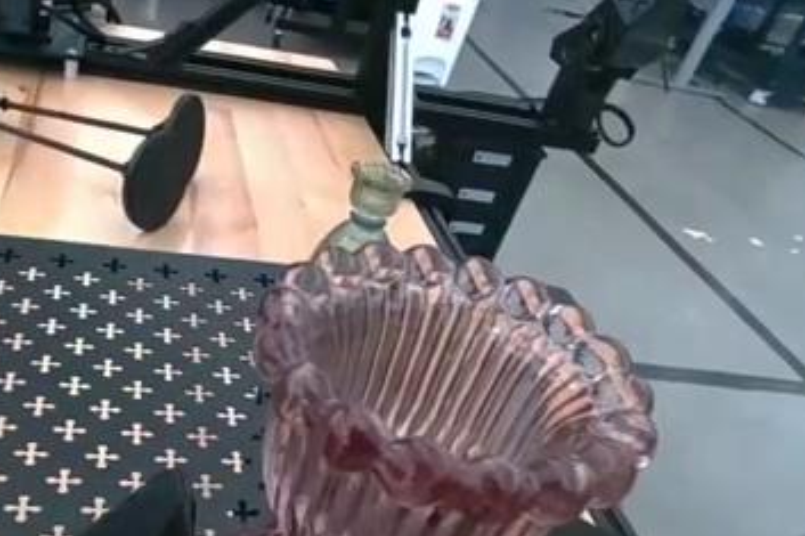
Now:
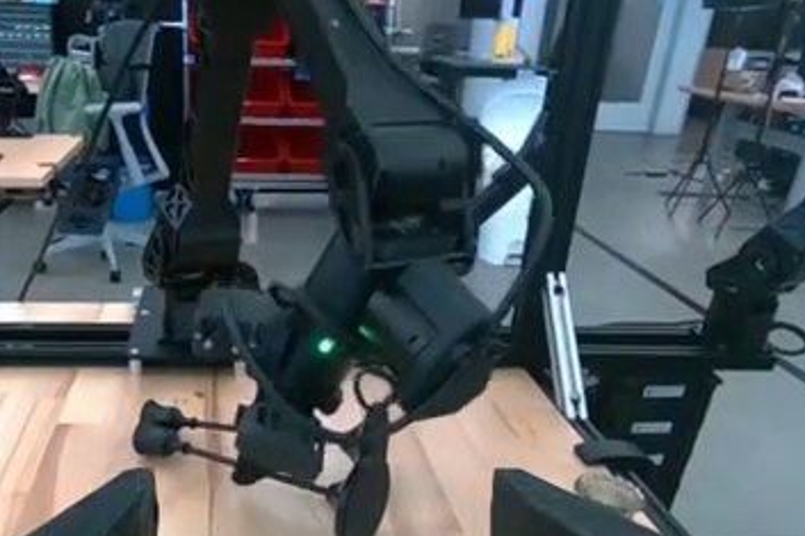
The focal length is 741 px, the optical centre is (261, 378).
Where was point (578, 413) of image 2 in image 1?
[401, 157]
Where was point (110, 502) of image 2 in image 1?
on the gripper
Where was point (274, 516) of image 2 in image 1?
[76, 195]
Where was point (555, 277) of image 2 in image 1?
[405, 18]
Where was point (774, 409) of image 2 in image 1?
[621, 250]
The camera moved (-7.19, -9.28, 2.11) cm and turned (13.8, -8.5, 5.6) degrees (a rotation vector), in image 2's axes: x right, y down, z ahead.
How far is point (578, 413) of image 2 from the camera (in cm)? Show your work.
In image 1: (401, 157)
Lens distortion: small
Without the rotation = (401, 157) rotated by (-13.8, 8.5, -5.6) degrees = (497, 319)
Parallax in y = 319 - 413 = -94 px
Pixels from centre = 319 - 378 = -59 px
Depth = (focal length * move down - pixels from centre * move ahead) / parallax = (741 * (-9.28) - (-59) * 2.11) / (-94) = (-6876.48 - (-124.49)) / (-94) = -6751.99 / (-94) = 71.8 cm
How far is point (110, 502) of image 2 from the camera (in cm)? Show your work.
In image 1: it moves with the camera, so can't triangulate
Depth by eye ≈ 9.2 cm
